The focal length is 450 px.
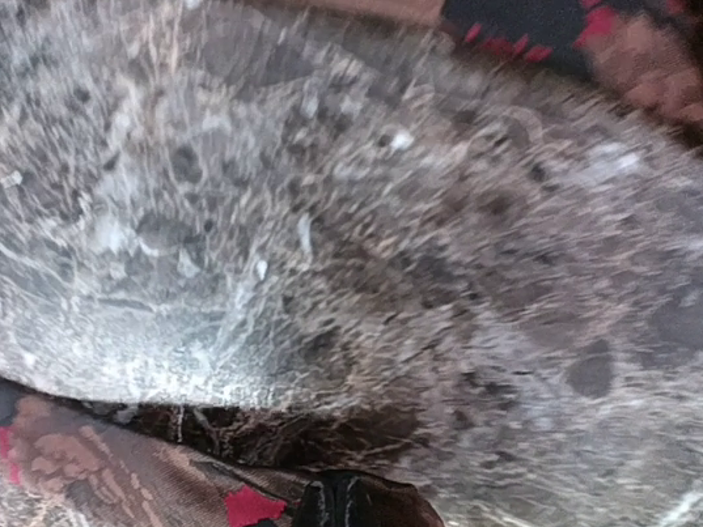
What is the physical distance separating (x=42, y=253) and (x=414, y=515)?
0.389 ft

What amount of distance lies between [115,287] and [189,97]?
0.053 m

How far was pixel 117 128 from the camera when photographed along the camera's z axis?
10.2cm

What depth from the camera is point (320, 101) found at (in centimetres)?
10.0

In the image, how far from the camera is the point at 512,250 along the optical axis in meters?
0.103

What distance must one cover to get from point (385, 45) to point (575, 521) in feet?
0.484

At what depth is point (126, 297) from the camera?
10.7cm

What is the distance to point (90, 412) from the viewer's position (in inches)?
4.43

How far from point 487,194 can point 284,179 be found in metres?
0.048

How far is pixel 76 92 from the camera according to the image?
0.100 meters

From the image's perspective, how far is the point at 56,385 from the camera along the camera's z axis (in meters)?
0.112

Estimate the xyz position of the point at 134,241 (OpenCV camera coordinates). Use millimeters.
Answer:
(-55, -6, 105)

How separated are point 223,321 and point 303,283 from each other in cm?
2.3

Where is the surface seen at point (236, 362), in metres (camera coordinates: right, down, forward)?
(-0.029, 0.025, 0.109)

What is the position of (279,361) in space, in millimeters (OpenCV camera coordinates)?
(-18, 24, 108)

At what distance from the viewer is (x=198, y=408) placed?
111mm

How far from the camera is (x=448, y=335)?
4.19 inches

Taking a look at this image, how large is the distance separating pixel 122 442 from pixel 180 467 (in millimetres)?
21
